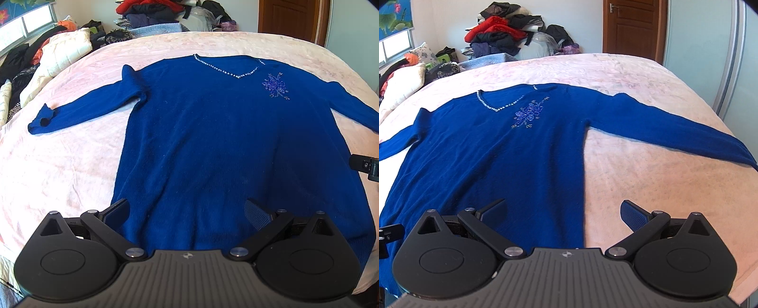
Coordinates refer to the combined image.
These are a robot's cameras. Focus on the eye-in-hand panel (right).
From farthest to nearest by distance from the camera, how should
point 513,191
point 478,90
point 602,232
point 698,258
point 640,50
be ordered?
point 640,50 → point 478,90 → point 513,191 → point 602,232 → point 698,258

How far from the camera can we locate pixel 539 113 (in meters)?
0.36

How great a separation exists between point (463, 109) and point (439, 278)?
0.48 m

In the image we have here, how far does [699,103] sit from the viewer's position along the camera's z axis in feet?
1.27

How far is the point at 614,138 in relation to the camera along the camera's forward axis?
0.30 m

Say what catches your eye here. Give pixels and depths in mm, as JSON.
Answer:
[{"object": "door", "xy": [634, 26], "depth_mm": 1756}]

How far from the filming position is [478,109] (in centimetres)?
40.0

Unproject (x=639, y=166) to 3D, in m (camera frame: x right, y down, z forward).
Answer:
(0.110, 0.012, 0.251)

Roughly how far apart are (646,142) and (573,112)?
0.522ft

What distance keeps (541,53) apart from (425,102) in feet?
5.09

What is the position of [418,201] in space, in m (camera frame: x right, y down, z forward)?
(-0.239, 0.069, 0.205)

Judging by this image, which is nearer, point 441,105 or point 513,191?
point 513,191

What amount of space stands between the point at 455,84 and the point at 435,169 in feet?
1.77

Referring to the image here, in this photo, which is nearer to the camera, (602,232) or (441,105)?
(602,232)

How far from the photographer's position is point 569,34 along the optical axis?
6.434ft

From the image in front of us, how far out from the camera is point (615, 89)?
439 mm

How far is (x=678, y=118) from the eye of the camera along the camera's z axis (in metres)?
0.34

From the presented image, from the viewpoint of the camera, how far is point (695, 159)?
25.3 centimetres
